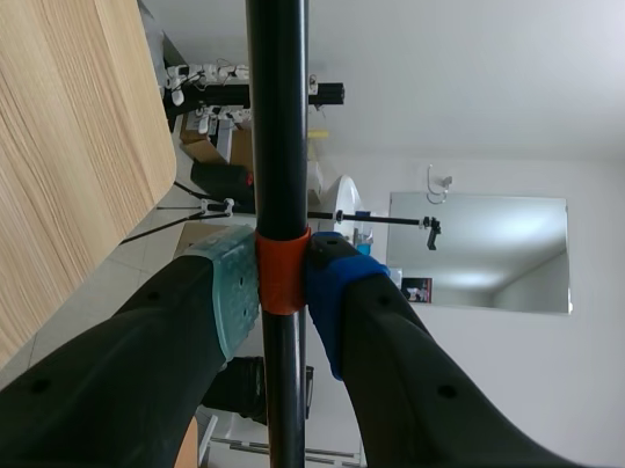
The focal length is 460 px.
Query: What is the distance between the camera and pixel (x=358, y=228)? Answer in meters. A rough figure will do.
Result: 2.5 meters
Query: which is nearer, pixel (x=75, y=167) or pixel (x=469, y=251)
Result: Pixel (x=75, y=167)
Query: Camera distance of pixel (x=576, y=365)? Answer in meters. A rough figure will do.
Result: 2.2 meters
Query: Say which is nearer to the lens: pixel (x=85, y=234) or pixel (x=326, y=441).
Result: Pixel (x=85, y=234)
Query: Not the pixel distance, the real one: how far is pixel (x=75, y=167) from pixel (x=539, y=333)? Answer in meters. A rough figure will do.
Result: 2.4 meters
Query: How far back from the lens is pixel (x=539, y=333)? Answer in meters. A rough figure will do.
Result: 2.3 meters
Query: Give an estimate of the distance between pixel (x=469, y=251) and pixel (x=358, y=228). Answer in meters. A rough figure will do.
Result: 0.6 meters
